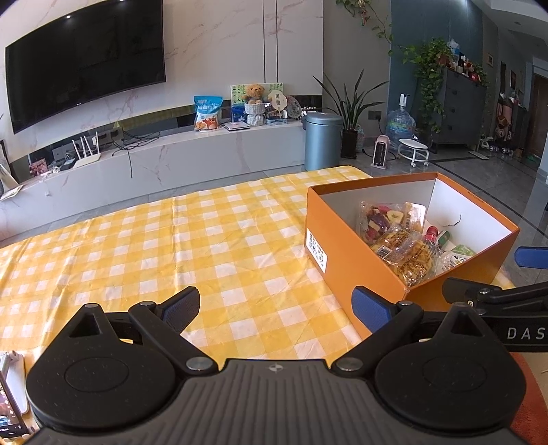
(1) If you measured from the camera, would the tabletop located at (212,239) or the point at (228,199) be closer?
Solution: tabletop located at (212,239)
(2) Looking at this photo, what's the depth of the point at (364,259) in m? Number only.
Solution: 0.235
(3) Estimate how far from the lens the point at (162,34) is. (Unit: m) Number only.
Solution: 1.096
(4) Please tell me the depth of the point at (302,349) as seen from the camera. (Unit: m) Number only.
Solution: 0.255
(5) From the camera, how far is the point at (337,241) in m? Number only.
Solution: 0.285
